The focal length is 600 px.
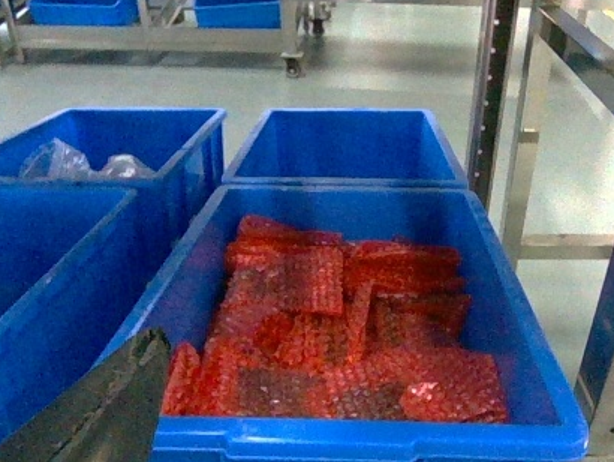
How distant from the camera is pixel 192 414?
0.499 meters

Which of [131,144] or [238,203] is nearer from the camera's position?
[238,203]

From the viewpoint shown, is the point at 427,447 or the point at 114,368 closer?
the point at 114,368

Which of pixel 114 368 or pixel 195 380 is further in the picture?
pixel 195 380

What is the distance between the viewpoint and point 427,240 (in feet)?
2.737

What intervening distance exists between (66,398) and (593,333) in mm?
515

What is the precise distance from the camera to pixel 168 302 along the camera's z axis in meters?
0.581

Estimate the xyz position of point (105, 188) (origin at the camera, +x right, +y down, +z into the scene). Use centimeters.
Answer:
(-27.5, -5.9, 84.8)

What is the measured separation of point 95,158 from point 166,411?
940mm

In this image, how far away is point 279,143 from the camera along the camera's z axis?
1.258 m

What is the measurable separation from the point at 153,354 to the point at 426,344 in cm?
59.4

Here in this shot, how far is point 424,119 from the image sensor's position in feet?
3.993

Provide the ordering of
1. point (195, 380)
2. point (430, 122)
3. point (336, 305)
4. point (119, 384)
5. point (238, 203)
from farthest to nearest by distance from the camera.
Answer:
point (430, 122), point (238, 203), point (336, 305), point (195, 380), point (119, 384)

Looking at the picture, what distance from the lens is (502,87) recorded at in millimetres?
1012

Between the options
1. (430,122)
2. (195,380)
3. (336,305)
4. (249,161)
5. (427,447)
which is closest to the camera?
(427,447)

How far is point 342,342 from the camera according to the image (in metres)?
0.648

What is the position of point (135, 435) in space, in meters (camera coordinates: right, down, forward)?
(-0.025, 0.030, 0.090)

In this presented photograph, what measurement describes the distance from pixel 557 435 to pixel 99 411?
1.207 feet

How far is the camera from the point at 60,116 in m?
1.257

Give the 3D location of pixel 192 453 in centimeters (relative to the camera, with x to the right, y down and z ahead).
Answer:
(-7.4, 14.5, 40.1)

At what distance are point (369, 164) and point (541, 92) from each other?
402 mm

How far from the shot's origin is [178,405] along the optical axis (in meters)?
0.510

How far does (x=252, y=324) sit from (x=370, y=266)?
0.609 ft
